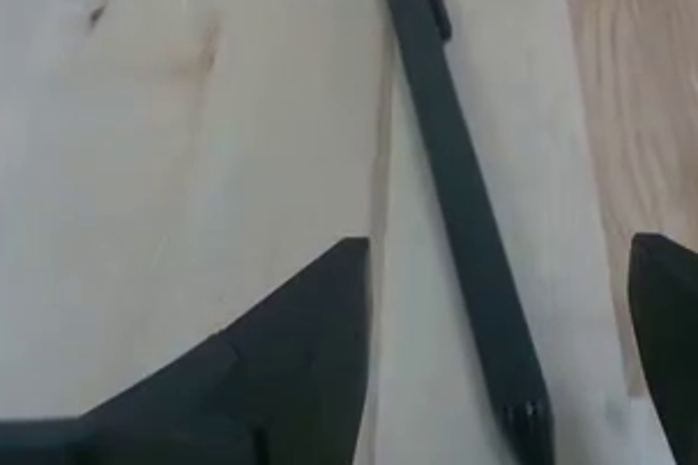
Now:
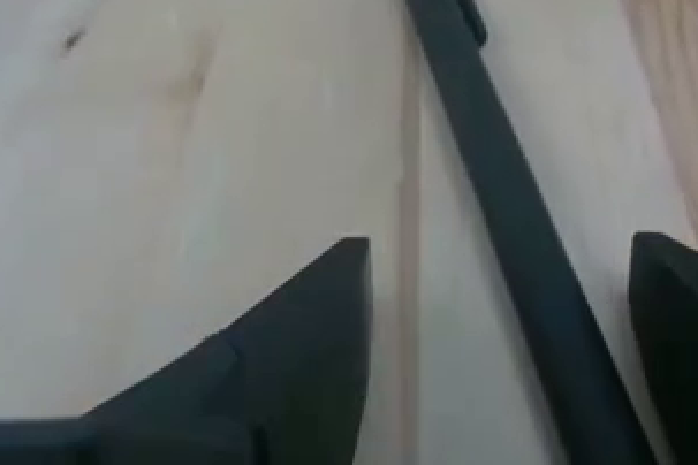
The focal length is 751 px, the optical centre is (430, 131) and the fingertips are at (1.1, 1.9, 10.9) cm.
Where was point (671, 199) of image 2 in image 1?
[588, 191]
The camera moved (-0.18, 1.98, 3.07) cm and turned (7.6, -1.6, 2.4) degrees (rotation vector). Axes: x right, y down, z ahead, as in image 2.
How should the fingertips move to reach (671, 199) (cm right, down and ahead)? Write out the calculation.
Match in image 1: (588, 191)
Lens distortion: small
Corrected for the turn = (588, 191) rotated by (-7.6, 1.6, -2.4) degrees = (618, 286)
Disparity in y = 286 - 199 = 87 px
Pixels from centre = 286 - 131 = 155 px
Depth = (focal length * move down - pixels from centre * move ahead) / disparity = (751 * 1.98 - 155 * 3.07) / 87 = (1486.98 - 475.85) / 87 = 1011.13 / 87 = 11.6 cm
Right of the camera = (x - centre x) * depth / focal length = (671 - 430) * 11.6 / 751 = 3.7 cm
Down from the camera = (y - centre y) * depth / focal length = (199 - 131) * 11.6 / 751 = 1.1 cm
Offset = (right, down, depth) - fingertips = (3.7, 1.1, 11.6) - (1.1, 1.9, 10.9) = (2.6, -0.8, 0.7) cm
Is that point where the fingertips would close? maybe
